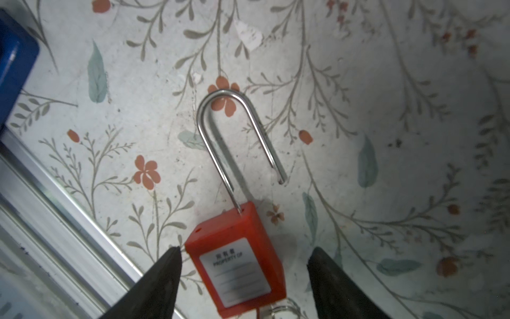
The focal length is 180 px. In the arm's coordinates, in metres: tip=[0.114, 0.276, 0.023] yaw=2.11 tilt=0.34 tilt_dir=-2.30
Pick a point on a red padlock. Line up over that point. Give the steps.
Red padlock: pixel (229, 247)
Where the gripper would land: (244, 257)
Offset right in the picture ≈ -0.007 m
Offset up in the picture ≈ 0.009 m
Picture right, in the arm's axes = (cos(yaw), sin(yaw)) = (cos(2.11), sin(2.11)) = (-0.513, 0.858)
Picture up, in the arm's axes = (-sin(yaw), cos(yaw)) = (-0.858, -0.513)
Move = offset right · picture right + offset up · picture up = -0.007 · (-0.513, 0.858) + 0.009 · (-0.858, -0.513) = (-0.004, -0.011) m
Target = tip + move = (0.114, 0.276) + (-0.004, -0.011) = (0.110, 0.265) m
Length of the move = √((-0.004)² + (-0.011)²) = 0.012 m
Lined up before moving (within 0.02 m)? 0.012 < 0.02, so yes
